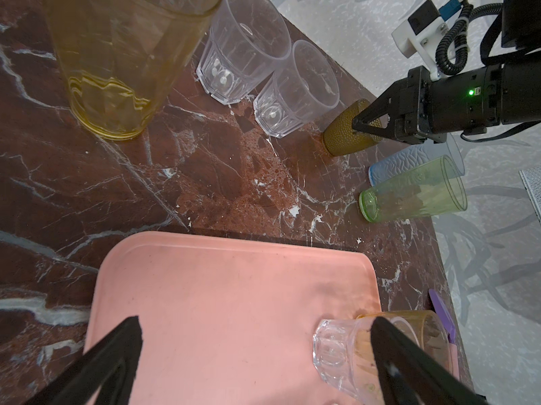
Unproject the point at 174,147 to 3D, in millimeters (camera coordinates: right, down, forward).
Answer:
(-100, -54, 232)

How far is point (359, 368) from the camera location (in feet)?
0.742

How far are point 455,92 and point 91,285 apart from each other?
1.233ft

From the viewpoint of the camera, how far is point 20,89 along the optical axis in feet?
0.533

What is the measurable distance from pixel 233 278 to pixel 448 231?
72.7 cm

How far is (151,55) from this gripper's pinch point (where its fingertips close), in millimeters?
139

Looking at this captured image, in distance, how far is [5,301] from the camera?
5.25 inches

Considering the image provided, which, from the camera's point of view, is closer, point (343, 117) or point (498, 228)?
point (343, 117)

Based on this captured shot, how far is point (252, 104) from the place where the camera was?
12.73 inches

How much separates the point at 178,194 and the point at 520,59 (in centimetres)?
33.9

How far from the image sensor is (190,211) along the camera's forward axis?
0.225 metres

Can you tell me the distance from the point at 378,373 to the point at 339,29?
1.984 feet

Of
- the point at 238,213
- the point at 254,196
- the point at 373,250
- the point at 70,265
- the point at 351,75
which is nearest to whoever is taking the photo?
the point at 70,265

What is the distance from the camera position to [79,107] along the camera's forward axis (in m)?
0.163

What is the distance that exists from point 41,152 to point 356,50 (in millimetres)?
632

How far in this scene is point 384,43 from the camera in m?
0.551

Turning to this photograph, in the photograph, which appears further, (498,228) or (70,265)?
(498,228)

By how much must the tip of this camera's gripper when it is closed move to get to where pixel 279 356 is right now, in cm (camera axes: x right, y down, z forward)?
(1.5, 10.4, 15.2)

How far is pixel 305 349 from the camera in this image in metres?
0.270

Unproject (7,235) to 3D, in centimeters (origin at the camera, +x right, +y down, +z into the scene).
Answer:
(-17.4, 2.1, 14.1)

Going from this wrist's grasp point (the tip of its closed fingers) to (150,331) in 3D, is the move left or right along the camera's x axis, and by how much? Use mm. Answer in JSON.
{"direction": "left", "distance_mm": 90}

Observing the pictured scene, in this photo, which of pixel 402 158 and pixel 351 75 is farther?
pixel 351 75

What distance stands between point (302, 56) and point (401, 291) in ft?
1.418

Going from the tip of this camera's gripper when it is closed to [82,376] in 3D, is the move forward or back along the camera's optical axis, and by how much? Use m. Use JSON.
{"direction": "back", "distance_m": 0.034}

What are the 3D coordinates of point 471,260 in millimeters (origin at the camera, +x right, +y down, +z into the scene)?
(544, 146, 651)

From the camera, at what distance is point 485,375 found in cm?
59.4

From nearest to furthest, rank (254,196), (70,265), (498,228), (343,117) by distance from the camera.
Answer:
(70,265) → (254,196) → (343,117) → (498,228)
